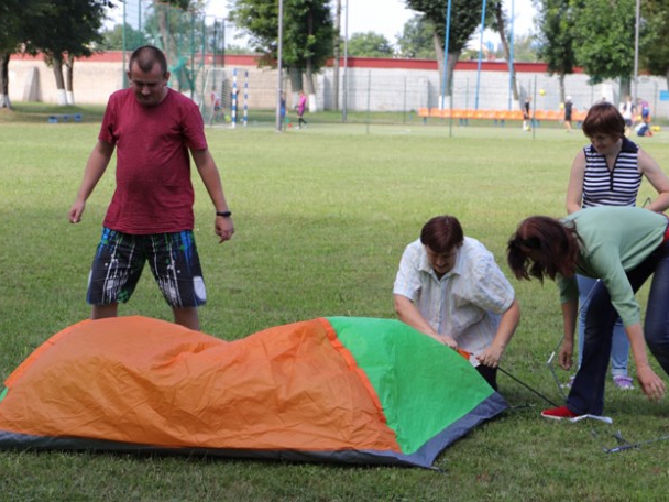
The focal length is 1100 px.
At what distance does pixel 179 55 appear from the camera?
3824 centimetres

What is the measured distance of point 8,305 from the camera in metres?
8.14

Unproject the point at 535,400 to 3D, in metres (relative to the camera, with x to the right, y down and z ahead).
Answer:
(1.11, 0.82, 6.07)

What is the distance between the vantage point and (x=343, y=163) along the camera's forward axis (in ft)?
77.8

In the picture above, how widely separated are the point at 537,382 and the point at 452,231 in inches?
57.6

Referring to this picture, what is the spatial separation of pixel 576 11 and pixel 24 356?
60.0m

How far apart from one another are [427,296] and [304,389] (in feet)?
3.88

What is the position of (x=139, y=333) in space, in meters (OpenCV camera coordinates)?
(-0.93, 0.39, 5.24)

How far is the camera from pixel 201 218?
44.8 ft

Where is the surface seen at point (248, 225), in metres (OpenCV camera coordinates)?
(-1.03, -0.31, 13.14)

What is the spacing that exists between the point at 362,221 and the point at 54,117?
33389 millimetres

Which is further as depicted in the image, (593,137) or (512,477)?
(593,137)

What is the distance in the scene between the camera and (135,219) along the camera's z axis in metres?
5.80

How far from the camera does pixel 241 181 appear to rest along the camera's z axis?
18.8m

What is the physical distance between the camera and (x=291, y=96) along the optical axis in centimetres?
7385

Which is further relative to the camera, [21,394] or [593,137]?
[593,137]

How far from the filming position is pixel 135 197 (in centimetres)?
578

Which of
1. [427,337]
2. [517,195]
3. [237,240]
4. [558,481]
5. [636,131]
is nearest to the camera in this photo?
[558,481]

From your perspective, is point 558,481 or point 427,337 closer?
point 558,481

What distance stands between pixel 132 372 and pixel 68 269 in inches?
203

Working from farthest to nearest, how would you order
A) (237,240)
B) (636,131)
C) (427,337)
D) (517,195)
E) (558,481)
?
(636,131) > (517,195) > (237,240) > (427,337) > (558,481)

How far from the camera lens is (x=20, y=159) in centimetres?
2257

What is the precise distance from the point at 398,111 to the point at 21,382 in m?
66.6
